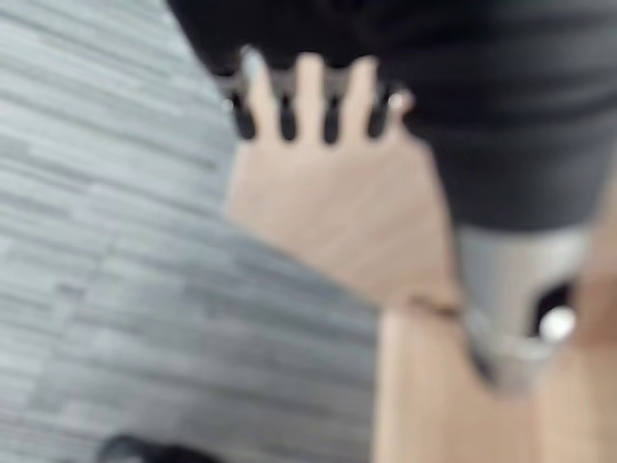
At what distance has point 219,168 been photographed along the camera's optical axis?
576mm

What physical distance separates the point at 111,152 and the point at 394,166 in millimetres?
497

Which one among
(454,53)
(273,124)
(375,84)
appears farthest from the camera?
(273,124)

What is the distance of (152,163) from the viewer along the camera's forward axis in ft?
1.766

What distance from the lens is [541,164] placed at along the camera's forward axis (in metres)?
0.074

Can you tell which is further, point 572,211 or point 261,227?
point 261,227

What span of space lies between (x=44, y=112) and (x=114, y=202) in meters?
0.215

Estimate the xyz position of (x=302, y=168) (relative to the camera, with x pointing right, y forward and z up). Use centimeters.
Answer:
(-1.5, 34.8, 9.4)

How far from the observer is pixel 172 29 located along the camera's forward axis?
68.4cm

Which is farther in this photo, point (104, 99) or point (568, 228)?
point (104, 99)

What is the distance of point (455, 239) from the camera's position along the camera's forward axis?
10.9cm

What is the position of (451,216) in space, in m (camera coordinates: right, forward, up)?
(0.046, 0.102, 0.011)

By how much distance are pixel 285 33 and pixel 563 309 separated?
127 millimetres

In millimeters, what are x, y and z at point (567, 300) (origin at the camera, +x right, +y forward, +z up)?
(89, 108, -18)

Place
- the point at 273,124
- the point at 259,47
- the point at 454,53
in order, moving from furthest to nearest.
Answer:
the point at 273,124
the point at 259,47
the point at 454,53

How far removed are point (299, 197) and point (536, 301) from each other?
308 mm

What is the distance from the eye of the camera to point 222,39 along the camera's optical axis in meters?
0.079

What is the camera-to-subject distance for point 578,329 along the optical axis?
16.48 inches

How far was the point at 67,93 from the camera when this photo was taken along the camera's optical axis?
21.55 inches

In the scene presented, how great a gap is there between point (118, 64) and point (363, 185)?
1.998ft

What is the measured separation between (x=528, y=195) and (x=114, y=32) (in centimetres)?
85.6

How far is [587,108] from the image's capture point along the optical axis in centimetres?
6.5

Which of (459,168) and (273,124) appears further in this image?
(273,124)
